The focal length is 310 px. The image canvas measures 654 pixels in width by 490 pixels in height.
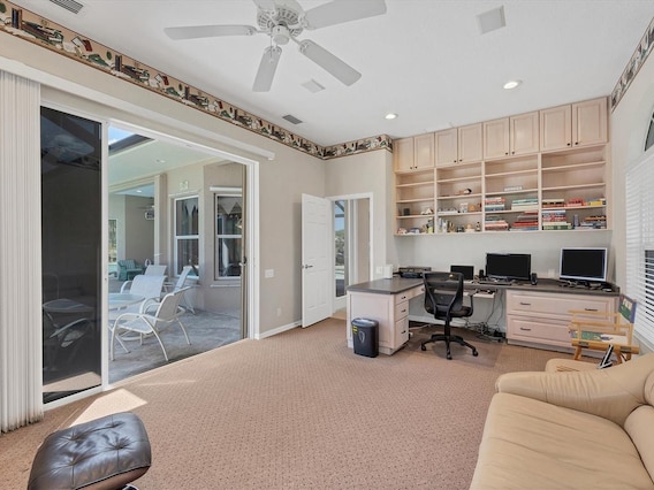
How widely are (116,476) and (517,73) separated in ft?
14.0

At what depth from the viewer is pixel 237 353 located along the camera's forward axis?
12.4 ft

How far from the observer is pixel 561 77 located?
3.13 m

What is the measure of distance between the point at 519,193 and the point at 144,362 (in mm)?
5262

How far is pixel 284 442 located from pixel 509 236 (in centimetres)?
400

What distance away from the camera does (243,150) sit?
4.06 meters

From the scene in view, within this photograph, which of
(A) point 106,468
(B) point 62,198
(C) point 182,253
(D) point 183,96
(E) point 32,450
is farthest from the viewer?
(C) point 182,253

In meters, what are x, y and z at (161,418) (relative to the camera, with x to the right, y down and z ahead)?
(-1.25, 1.31, 2.37)

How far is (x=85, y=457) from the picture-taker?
139 cm

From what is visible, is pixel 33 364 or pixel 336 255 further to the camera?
pixel 336 255

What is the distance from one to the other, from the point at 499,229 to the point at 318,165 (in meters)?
3.07

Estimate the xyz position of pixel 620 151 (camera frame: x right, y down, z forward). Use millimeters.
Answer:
(3101, -991, 3169)

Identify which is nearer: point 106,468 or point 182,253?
point 106,468

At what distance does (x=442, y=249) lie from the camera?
490cm

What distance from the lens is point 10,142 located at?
88.0 inches

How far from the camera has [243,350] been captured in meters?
3.89

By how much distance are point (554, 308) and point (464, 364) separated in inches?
52.3

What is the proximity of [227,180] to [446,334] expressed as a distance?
14.8 feet

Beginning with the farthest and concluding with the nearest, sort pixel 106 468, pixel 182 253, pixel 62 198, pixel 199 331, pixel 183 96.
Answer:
pixel 182 253 → pixel 199 331 → pixel 183 96 → pixel 62 198 → pixel 106 468

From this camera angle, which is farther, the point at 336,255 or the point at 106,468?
the point at 336,255

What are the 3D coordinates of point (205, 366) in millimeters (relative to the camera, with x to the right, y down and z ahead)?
(-1312, 1321, 3392)

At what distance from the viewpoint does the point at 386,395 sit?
266 cm

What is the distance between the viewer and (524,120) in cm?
401
